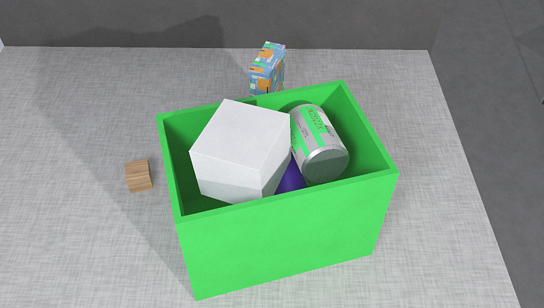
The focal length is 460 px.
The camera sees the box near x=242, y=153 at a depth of 59.8 cm.
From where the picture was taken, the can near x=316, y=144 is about 65.5 cm away.
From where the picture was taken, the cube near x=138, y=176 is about 83.9 cm away.
